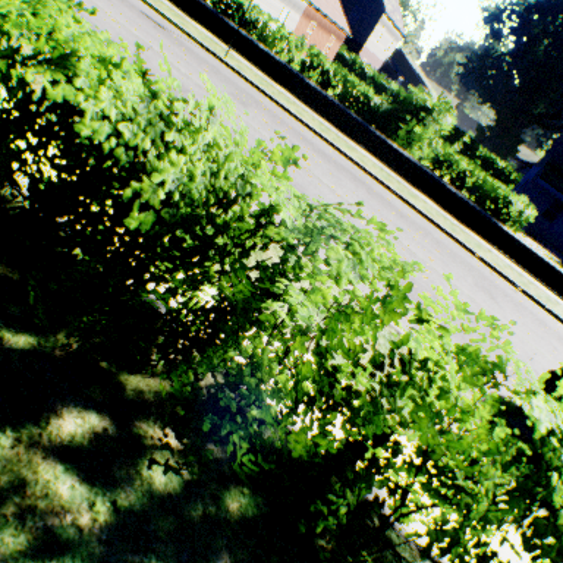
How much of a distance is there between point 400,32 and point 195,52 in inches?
1905

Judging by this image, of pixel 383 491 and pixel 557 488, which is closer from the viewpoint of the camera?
pixel 557 488

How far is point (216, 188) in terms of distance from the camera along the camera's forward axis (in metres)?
2.55

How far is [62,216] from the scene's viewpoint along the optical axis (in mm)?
2759

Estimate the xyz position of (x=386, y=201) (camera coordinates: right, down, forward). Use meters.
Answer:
(2.94, -2.19, 13.20)

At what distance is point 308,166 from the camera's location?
11346mm

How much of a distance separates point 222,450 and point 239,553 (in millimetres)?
713

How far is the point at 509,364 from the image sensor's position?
812 centimetres

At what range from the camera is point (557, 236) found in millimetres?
33608

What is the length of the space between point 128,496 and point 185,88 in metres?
9.80

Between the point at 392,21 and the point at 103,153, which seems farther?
the point at 392,21

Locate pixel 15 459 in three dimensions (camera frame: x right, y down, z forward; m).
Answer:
(-1.43, 0.96, 2.48)

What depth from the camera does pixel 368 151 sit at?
18.0 m

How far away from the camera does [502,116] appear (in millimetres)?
73774

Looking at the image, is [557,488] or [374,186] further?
[374,186]

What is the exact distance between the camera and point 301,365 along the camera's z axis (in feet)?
8.30

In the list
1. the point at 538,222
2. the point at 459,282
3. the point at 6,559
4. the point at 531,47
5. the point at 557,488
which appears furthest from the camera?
the point at 531,47

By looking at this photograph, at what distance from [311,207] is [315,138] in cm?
1289

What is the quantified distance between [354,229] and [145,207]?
1.12m

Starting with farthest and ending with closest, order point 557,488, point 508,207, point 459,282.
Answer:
point 508,207
point 459,282
point 557,488

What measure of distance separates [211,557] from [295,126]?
43.9 feet

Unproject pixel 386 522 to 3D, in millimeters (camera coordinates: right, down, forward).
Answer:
(630, 1447, 2716)

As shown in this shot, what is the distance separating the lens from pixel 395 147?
1765 centimetres
